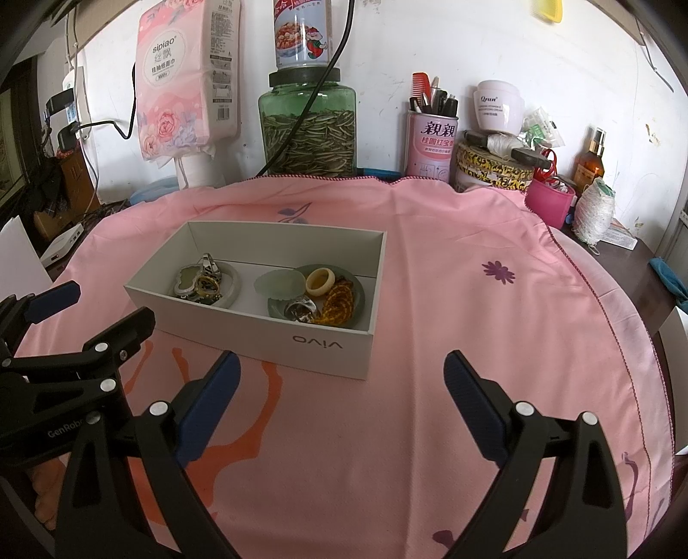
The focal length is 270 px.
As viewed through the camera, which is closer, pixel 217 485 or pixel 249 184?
pixel 217 485

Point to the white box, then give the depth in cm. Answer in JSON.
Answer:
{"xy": [318, 344], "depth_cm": 13.4}

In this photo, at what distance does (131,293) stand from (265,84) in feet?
1.058

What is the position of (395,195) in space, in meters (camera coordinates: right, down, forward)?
(0.066, -0.105, 0.305)

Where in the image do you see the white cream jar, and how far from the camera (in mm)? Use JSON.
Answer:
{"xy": [499, 107], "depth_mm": 218}

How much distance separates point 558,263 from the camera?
0.219m

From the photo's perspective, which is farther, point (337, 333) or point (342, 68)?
point (342, 68)

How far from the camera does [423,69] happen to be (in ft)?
0.825

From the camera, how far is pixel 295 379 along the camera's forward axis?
0.152 metres

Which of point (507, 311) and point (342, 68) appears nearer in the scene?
point (507, 311)

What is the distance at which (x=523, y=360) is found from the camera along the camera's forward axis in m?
0.148

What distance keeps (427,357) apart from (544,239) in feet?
0.729

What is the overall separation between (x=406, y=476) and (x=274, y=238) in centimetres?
19.2

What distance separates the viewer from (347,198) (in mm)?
295

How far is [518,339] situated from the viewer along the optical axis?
162 millimetres

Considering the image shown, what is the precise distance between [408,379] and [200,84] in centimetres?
35.6

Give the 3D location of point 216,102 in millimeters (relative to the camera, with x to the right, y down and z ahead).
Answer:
(-153, -219, 241)

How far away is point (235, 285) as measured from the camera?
0.682ft

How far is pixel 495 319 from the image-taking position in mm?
177
